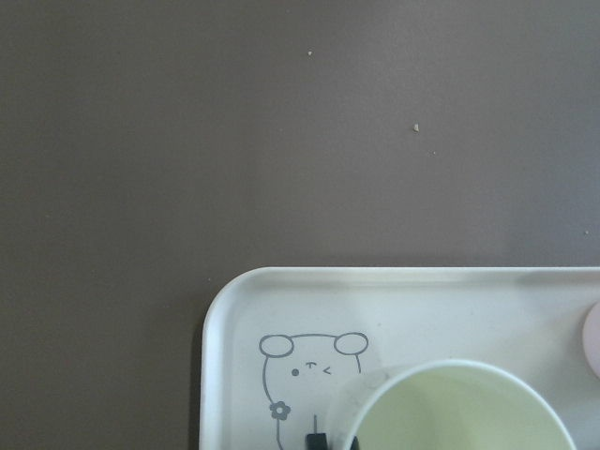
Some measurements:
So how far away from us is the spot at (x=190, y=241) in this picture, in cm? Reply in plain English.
The distance between the lens and the spot at (x=190, y=241) is 23.9 centimetres.

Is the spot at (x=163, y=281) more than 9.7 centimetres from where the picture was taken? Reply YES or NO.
YES.

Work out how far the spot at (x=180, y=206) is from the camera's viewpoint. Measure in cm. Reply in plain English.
From the viewpoint of this photo, the spot at (x=180, y=206) is 24.1 centimetres away.

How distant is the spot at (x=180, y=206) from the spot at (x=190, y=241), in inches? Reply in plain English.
The spot at (x=180, y=206) lies at a distance from the spot at (x=190, y=241) of about 0.8 inches.

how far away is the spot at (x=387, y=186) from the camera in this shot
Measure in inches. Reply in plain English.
The spot at (x=387, y=186) has a depth from the camera of 10.3 inches.

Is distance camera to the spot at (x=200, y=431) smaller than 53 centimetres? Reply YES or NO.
YES.

